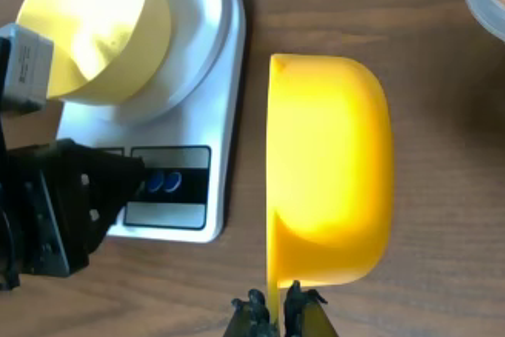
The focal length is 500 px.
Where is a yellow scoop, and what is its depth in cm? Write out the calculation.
Pixel: (331, 146)
Edges: (330, 57), (330, 283)
Size in pixels = 283 - 57 = 226 px
Real size: about 4.8 cm
Depth = focal length * real size / size in pixels = 500 * 4.8 / 226 = 10.6 cm
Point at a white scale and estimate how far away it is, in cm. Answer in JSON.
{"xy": [167, 126], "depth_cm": 34.7}
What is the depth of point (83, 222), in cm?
25.9
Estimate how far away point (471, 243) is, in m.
0.264
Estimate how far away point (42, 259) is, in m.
0.252
